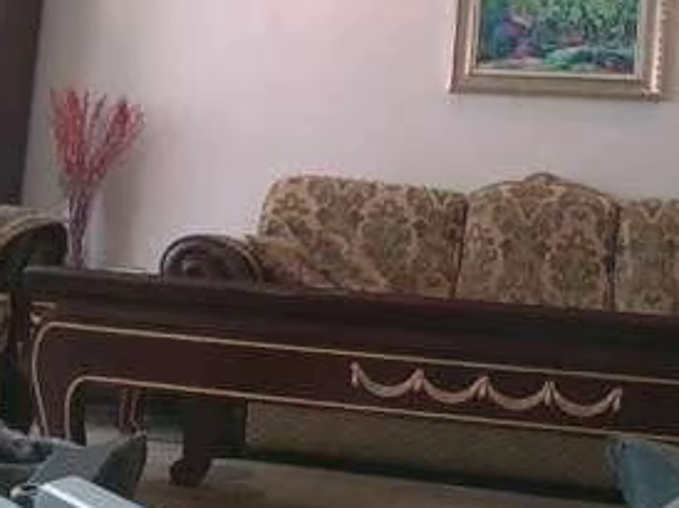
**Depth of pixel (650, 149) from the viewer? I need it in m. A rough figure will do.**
3.5 m

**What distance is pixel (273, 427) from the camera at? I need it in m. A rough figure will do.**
2.8 m

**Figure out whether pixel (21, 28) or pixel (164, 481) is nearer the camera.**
pixel (164, 481)

